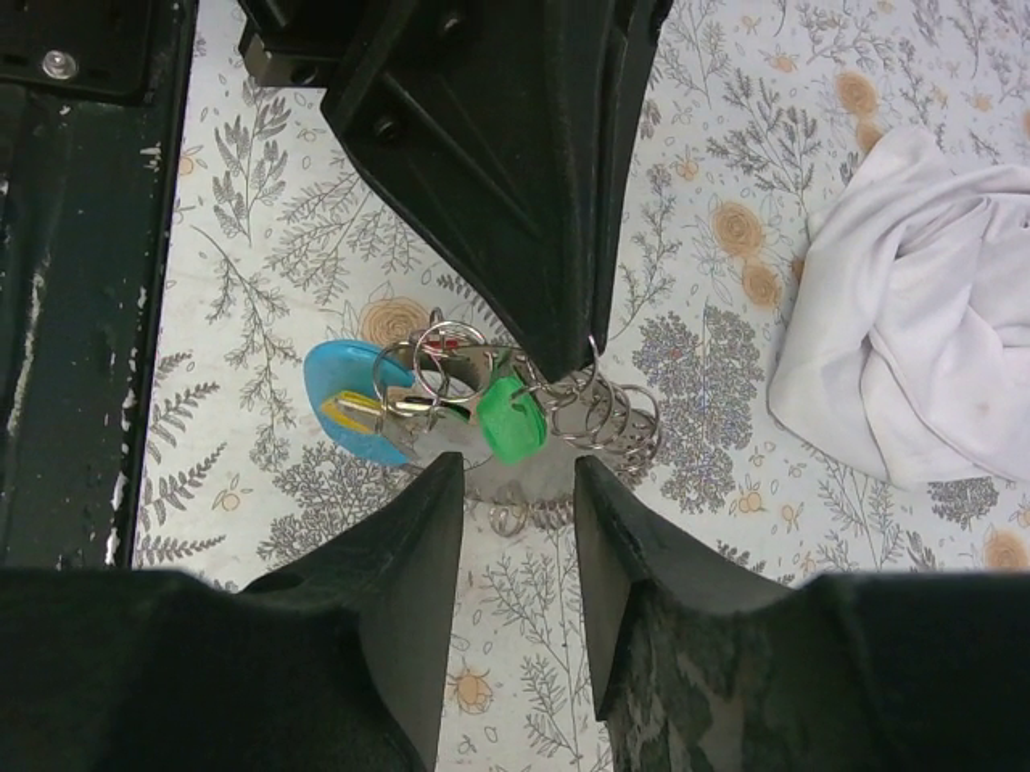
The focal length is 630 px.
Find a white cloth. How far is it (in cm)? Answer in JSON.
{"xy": [903, 377], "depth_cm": 40.2}
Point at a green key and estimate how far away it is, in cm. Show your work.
Pixel: (512, 425)
Edges: (492, 383), (529, 456)
Apparent size = √((529 − 492)² + (456 − 383)²) = 82 px
Actual size ≈ 2.3 cm
Distance from the camera = focal length × actual size ÷ apparent size = 630 × 2.3 ÷ 82 = 17.7 cm
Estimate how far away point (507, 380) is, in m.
0.169
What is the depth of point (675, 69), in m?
0.431
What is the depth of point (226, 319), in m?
0.307
